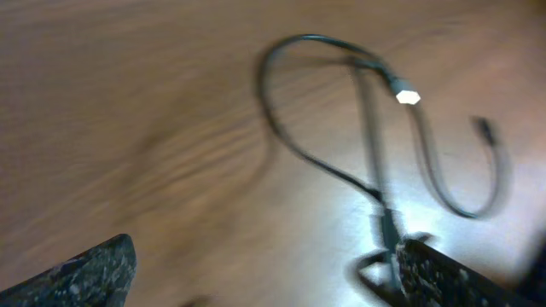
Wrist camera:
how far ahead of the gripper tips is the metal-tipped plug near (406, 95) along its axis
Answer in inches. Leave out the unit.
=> 10.5
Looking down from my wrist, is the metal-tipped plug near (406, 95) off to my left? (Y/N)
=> N.
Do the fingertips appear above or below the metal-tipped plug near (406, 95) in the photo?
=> Below.
